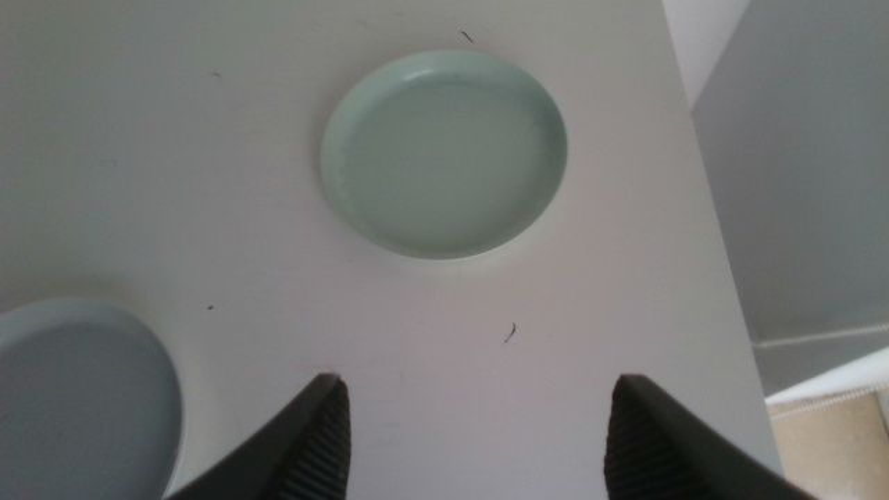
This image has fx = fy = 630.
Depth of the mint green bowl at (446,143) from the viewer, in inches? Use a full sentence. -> The depth of the mint green bowl at (446,143) is 19.2 inches.
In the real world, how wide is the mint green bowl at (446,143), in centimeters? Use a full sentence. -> From the image, the width of the mint green bowl at (446,143) is estimated at 18.4 centimeters.
